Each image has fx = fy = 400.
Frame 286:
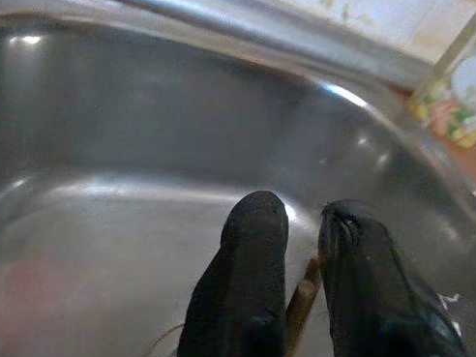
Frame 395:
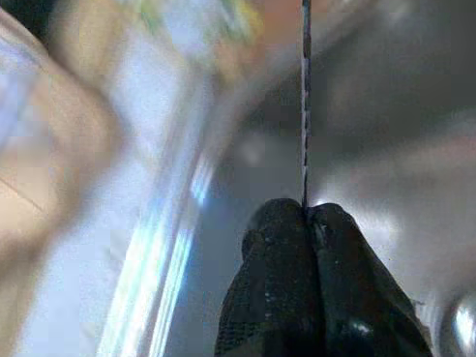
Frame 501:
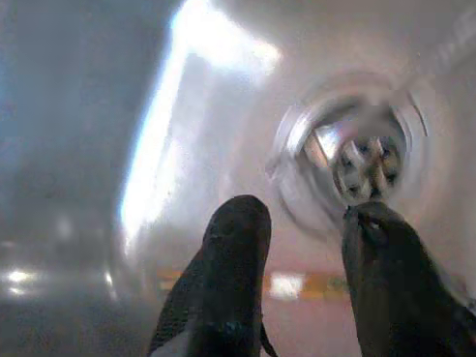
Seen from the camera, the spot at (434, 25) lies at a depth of twenty-two centimetres.
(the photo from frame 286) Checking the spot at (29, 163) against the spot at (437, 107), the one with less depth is the spot at (29, 163).
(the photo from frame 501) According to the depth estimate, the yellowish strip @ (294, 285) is twenty-four centimetres from the camera.
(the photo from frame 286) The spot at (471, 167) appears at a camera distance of thirty-six centimetres.
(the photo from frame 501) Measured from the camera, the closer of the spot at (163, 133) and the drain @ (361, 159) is the drain @ (361, 159).
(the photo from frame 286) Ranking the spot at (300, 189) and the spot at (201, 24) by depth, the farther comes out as the spot at (300, 189).
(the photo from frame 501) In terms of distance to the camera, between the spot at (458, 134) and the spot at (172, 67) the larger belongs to the spot at (172, 67).
